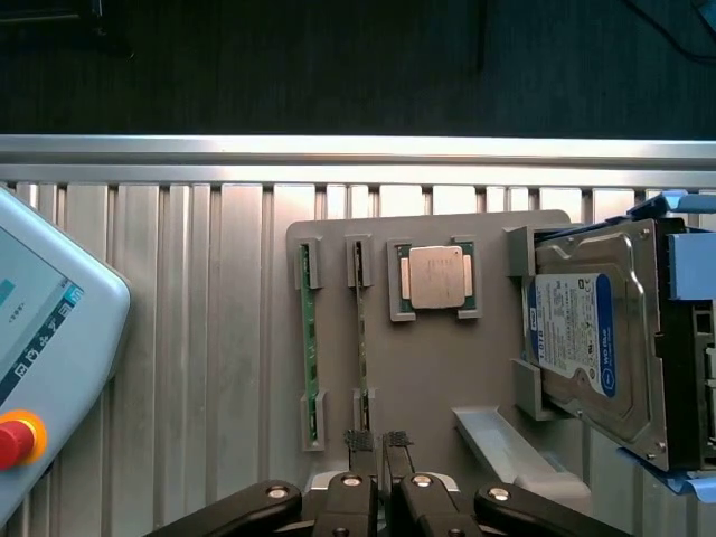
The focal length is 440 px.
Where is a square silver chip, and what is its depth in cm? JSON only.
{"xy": [435, 276], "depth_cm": 30.7}
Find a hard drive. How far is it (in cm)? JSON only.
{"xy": [576, 337], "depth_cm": 23.6}
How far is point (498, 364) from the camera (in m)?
0.32
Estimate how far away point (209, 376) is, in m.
0.33
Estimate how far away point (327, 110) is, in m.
1.20
